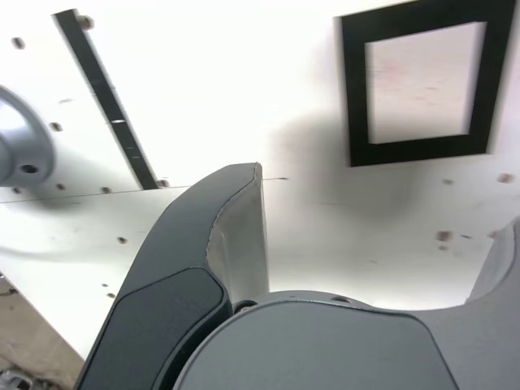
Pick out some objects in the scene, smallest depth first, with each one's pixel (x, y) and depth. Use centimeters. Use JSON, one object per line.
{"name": "black square frame", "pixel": [418, 15], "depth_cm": 18.4}
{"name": "black flat strip", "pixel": [67, 20], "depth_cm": 22.1}

